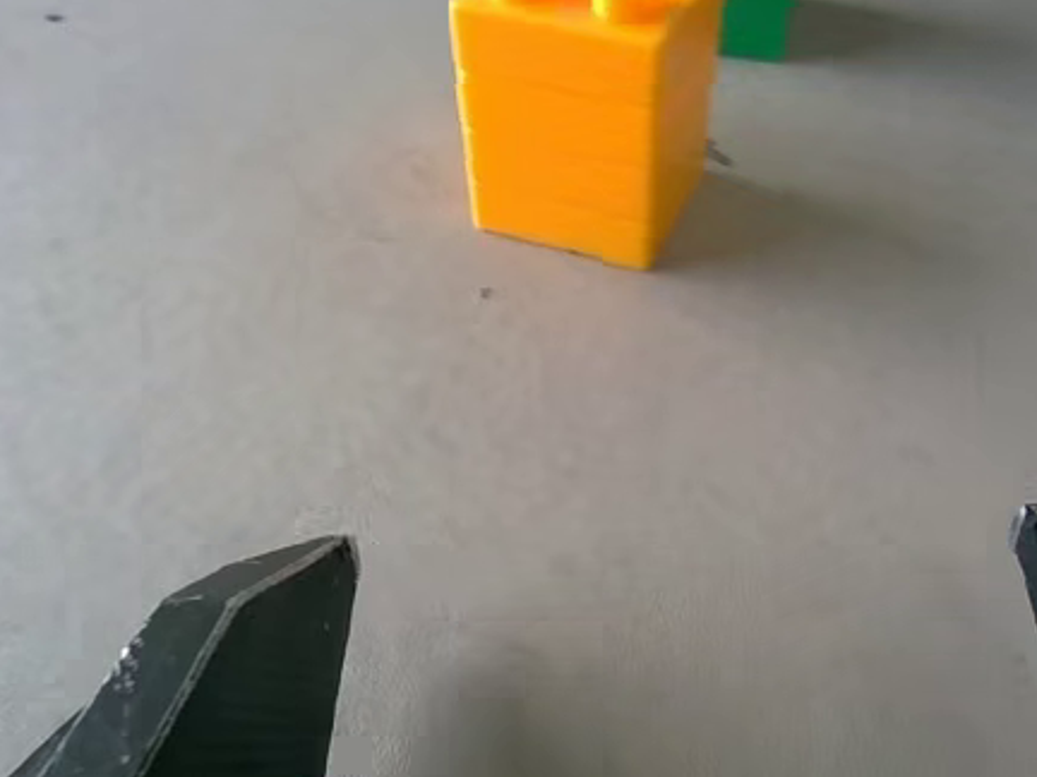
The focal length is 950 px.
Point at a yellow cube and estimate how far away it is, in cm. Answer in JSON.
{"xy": [582, 94], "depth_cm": 14.1}
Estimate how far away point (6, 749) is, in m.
0.10
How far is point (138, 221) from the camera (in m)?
0.17
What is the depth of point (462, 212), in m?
0.17
